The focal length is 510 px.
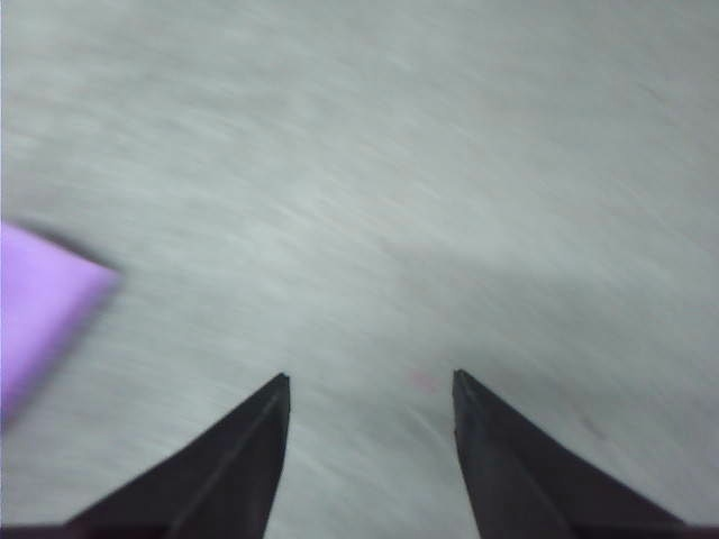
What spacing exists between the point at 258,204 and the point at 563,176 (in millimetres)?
208

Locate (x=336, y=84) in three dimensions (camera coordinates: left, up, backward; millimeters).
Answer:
(26, 147, -407)

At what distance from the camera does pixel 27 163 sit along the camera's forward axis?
0.418 metres

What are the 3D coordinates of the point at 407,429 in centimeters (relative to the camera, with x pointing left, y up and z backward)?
(-2.0, -8.7, -27.4)

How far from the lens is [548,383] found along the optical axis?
27.4cm

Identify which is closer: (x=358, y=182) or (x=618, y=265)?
(x=618, y=265)

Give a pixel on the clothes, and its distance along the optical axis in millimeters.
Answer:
(39, 309), 332 millimeters

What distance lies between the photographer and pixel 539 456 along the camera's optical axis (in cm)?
8.4

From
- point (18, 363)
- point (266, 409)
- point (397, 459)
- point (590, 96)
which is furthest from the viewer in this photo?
point (590, 96)

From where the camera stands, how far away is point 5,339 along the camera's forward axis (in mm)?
329

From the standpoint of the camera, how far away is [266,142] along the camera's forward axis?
0.389 meters

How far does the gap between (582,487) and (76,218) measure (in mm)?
401

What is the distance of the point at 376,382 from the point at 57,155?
1.078ft

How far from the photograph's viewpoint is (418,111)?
1.249ft

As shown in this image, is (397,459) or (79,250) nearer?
(397,459)

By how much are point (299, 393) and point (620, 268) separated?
201 millimetres

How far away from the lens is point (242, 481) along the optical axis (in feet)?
0.288

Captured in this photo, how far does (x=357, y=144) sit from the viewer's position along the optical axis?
14.74 inches
